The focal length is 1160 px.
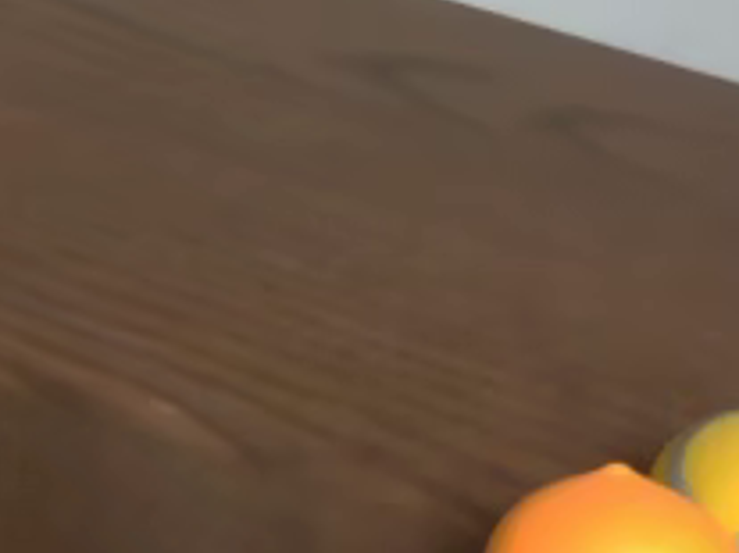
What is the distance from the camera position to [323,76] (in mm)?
513

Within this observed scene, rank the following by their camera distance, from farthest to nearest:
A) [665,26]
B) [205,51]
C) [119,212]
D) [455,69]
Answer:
[665,26], [455,69], [205,51], [119,212]

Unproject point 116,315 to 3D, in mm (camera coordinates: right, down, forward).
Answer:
(-80, 12, 360)

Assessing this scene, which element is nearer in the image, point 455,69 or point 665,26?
point 455,69

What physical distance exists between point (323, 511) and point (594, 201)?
0.716 ft

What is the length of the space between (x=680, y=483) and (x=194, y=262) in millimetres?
171

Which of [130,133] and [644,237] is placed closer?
[130,133]

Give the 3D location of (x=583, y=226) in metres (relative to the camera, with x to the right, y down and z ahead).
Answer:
(0.084, -0.021, 0.470)

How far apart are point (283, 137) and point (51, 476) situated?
0.659 feet

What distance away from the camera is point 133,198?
40.8cm

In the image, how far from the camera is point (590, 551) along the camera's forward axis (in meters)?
0.26

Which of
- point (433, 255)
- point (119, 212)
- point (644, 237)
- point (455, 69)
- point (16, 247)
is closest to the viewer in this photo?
point (16, 247)

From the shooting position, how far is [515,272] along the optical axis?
0.43 metres

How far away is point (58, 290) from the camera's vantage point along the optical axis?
36.1cm

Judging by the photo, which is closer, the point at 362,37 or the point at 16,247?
the point at 16,247

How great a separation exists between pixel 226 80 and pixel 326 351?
0.17 m

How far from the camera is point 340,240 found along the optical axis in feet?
1.38

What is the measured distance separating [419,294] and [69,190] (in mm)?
128

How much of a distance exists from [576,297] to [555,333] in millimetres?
26

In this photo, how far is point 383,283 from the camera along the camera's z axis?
16.01 inches

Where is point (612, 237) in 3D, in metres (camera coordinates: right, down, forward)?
(0.095, -0.016, 0.468)

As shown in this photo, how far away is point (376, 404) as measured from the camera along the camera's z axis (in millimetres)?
359

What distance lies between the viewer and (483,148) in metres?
0.50
